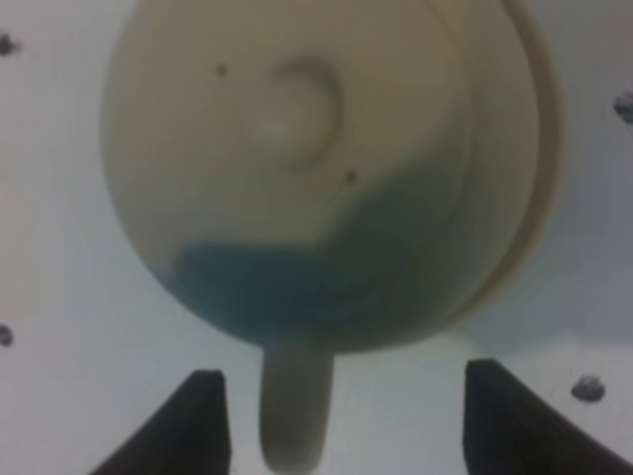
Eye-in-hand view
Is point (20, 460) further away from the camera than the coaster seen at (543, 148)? yes
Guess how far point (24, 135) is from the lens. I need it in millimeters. I'd estimate 176mm.
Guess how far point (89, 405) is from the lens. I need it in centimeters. 18.1cm, roughly.
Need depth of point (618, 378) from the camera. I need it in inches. Point (618, 378) sits about 6.3in away.
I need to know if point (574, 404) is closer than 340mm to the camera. yes
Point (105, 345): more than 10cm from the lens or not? yes
